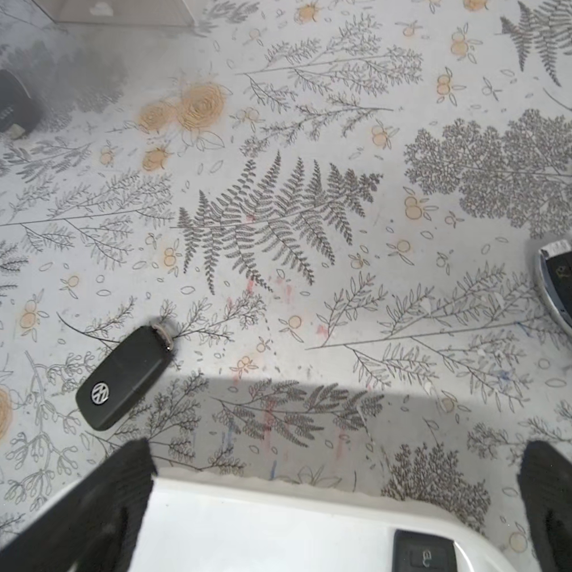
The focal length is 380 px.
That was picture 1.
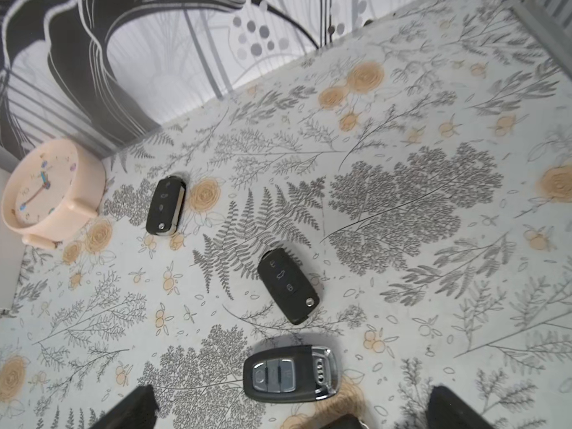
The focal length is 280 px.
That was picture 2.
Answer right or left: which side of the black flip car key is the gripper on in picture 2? right
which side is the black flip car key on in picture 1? left
